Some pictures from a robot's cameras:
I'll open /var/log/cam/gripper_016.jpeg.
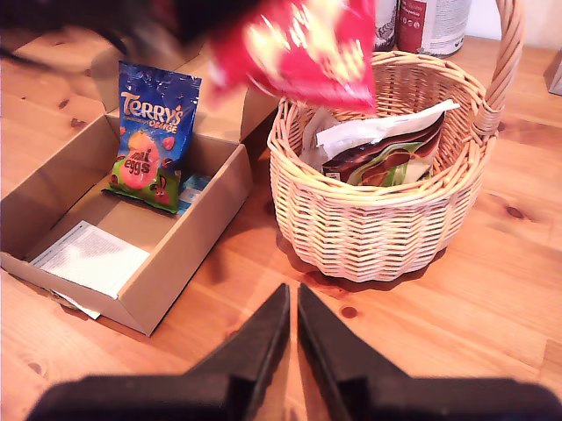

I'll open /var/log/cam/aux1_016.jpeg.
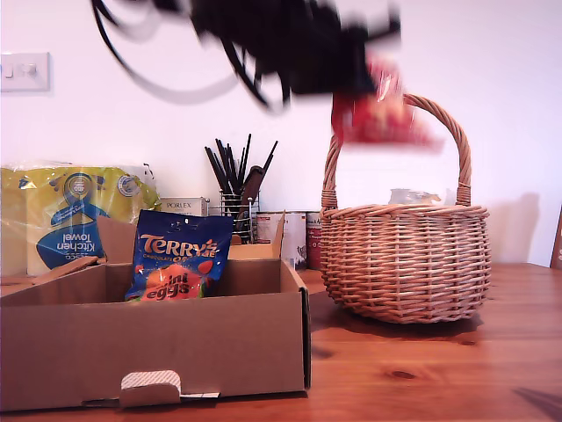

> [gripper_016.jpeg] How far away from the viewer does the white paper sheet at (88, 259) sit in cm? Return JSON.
{"value_cm": 42.1}
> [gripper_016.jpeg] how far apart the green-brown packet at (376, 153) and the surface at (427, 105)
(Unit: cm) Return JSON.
{"value_cm": 12.1}
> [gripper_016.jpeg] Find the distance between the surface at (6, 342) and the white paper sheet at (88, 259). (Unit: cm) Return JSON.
{"value_cm": 10.3}
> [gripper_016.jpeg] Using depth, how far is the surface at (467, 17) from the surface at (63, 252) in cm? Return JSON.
{"value_cm": 61.6}
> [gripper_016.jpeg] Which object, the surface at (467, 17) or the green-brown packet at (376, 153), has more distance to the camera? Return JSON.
{"value": "surface at (467, 17)"}
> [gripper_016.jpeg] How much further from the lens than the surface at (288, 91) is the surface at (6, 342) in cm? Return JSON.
{"value_cm": 14.2}
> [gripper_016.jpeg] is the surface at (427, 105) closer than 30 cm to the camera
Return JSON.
{"value": false}
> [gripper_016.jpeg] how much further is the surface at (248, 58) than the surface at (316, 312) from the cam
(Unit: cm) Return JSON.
{"value_cm": 11.6}
